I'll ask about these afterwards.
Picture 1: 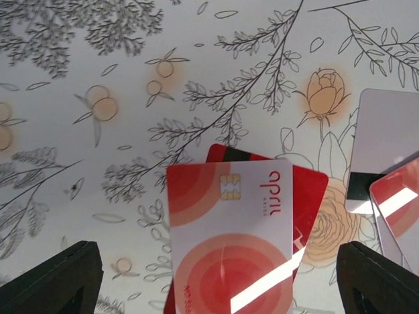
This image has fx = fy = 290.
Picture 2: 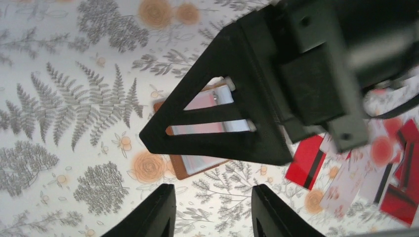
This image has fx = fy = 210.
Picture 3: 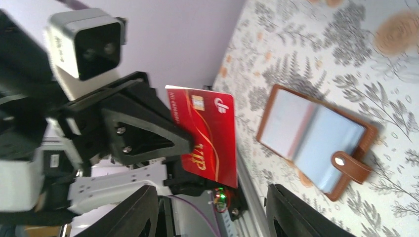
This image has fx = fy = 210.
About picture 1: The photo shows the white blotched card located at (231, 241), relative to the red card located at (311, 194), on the left.
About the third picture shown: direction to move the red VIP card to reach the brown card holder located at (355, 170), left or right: right
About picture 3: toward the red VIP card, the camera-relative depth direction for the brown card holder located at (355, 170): closer
